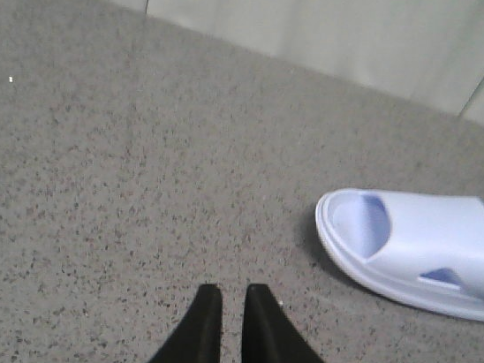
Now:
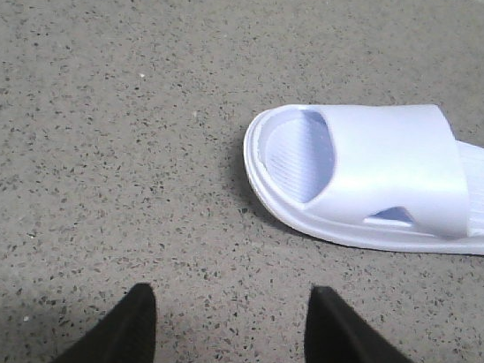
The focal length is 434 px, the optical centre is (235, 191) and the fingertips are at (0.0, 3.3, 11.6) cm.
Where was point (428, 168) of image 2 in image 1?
[472, 241]
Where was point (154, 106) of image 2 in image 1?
[244, 184]
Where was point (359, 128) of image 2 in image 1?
[410, 207]
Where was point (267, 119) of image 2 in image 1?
[334, 196]
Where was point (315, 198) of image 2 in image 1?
[375, 254]
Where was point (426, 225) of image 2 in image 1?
[473, 288]
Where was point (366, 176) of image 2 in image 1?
[418, 241]
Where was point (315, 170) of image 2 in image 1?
[373, 238]
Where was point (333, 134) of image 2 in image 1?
[389, 209]
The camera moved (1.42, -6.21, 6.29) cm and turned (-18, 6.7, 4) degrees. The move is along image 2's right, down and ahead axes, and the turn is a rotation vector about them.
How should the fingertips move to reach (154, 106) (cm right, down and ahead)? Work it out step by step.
Same point in image 1: (244, 184)
Lens distortion: small
Without the rotation = (244, 184) rotated by (18, -6.7, -4) degrees = (186, 43)
Disparity in y = 43 − 106 = -63 px
Pixels from centre = 43 − 191 = -148 px
Depth = (focal length × move down − pixels from centre × move ahead) / disparity = (434 × (-6.21) − (-148) × 6.29) / (-63) = (-2695.14 − (-930.92)) / (-63) = -1764.22 / (-63) = 28.0 cm
Right of the camera = (x − centre x) × depth / focal length = (154 − 235) × 28.0 / 434 = -5.2 cm
Down from the camera = (y − centre y) × depth / focal length = (106 − 191) × 28.0 / 434 = -5.5 cm
From the fingertips = (right, down, depth) − fingertips = (-5.2, -5.5, 28.0) − (0.0, 3.3, 11.6) = (-5.2, -8.8, 16.4) cm
Would the fingertips close on that exact spot? no
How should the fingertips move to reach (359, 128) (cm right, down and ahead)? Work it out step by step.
Same point in image 1: (410, 207)
Lens distortion: small
Without the rotation = (410, 207) rotated by (18, -6.7, -4) degrees = (355, 59)
Disparity in y = 59 − 128 = -69 px
Pixels from centre = 59 − 191 = -132 px
Depth = (focal length × move down − pixels from centre × move ahead) / disparity = (434 × (-6.21) − (-132) × 6.29) / (-69) = (-2695.14 − (-830.28)) / (-69) = -1864.86 / (-69) = 27.0 cm
Right of the camera = (x − centre x) × depth / focal length = (359 − 235) × 27.0 / 434 = 7.7 cm
Down from the camera = (y − centre y) × depth / focal length = (128 − 191) × 27.0 / 434 = -3.9 cm
From the fingertips = (right, down, depth) − fingertips = (7.7, -3.9, 27.0) − (0.0, 3.3, 11.6) = (7.7, -7.2, 15.4) cm
Would the fingertips close on that exact spot? no
